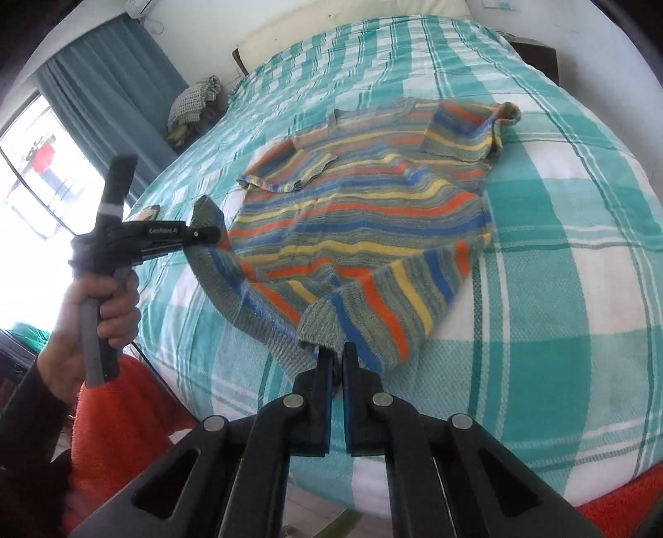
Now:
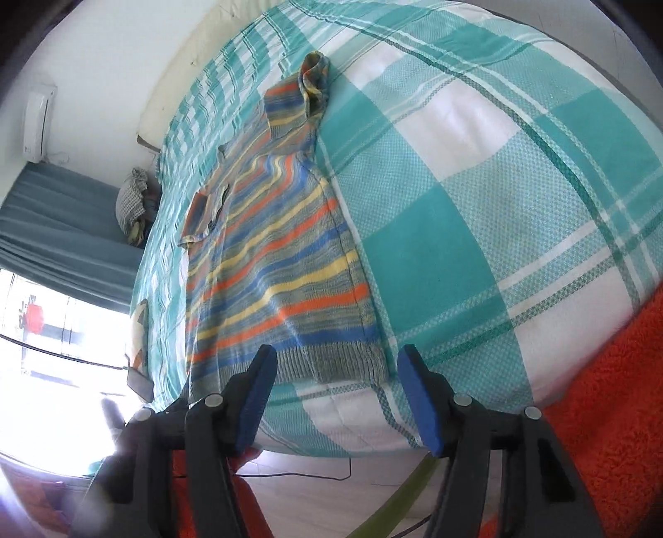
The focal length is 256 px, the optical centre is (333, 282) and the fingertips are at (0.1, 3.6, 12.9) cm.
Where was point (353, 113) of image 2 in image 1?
[530, 197]
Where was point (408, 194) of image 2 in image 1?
[564, 326]
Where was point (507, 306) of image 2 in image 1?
[579, 450]
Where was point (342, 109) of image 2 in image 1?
[517, 182]
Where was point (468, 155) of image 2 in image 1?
[612, 323]
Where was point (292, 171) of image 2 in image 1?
[453, 206]
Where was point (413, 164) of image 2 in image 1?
[577, 300]
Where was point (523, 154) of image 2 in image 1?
[639, 348]
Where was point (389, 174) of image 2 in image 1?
[555, 293]
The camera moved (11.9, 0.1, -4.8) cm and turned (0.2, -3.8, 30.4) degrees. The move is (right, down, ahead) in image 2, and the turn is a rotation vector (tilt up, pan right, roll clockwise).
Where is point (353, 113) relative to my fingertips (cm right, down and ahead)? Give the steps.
Same point in image 1: (530, 197)
Lens distortion: too large to triangulate
Estimated depth ≈ 22.3 cm
Right of the camera ≈ 2.1 cm
Down from the camera ≈ -17.6 cm
From the fingertips = (right, down, depth) − fingertips = (2.1, -17.6, 22.3) − (0.1, 3.6, 12.9) = (2.0, -21.2, 9.4) cm
If I closed now, would that point be between the fingertips? no
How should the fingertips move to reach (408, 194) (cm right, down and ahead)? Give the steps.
Same point in image 1: (564, 326)
Lens distortion: too large to triangulate
Estimated depth ≈ 16.5 cm
Right of the camera ≈ 5.2 cm
Down from the camera ≈ -6.2 cm
From the fingertips = (right, down, depth) − fingertips = (5.2, -6.2, 16.5) − (0.1, 3.6, 12.9) = (5.1, -9.8, 3.6) cm
If I closed now, would that point be between the fingertips? no
